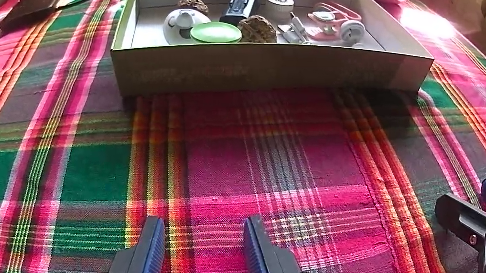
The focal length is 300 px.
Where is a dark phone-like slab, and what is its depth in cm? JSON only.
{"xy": [34, 7], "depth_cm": 28.4}
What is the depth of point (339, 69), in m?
0.180
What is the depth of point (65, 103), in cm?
18.6
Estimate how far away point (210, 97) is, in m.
0.186
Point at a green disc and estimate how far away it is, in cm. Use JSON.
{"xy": [215, 32], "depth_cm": 17.9}
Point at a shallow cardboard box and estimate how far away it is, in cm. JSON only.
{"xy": [265, 72], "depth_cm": 18.0}
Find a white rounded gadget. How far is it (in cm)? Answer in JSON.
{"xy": [183, 22], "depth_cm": 20.8}
